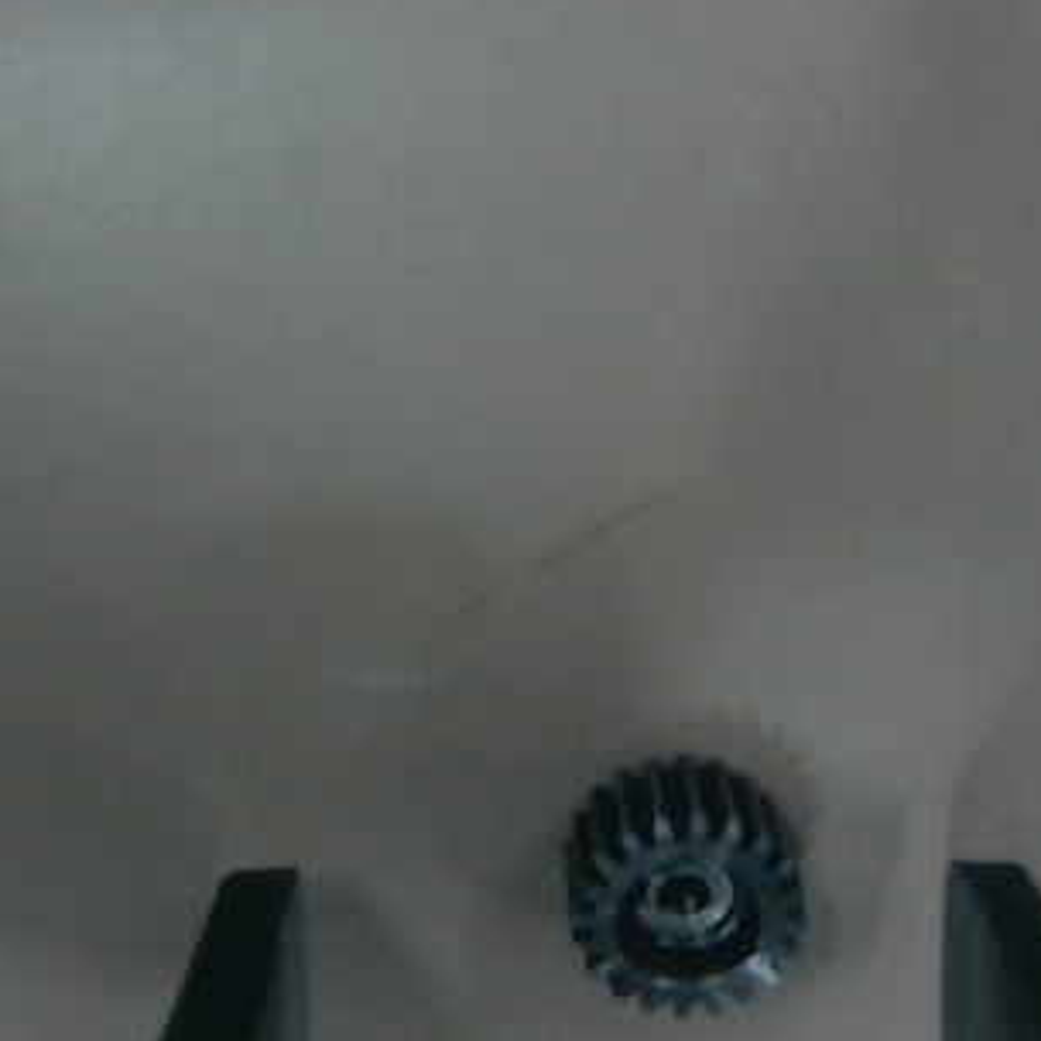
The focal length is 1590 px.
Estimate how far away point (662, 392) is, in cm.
14.1
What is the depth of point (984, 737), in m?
0.152
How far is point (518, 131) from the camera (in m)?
0.134
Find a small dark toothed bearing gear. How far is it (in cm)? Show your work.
Location: (686, 898)
Edges: (672, 762), (696, 1004)
Span in the image = sqrt((696 - 672)**2 + (1004 - 762)**2) = 243 px
Physical span ~ 2.3 cm
Depth = focal length * physical span / span in the image = 1590 * 2.3 / 243 = 15.0 cm
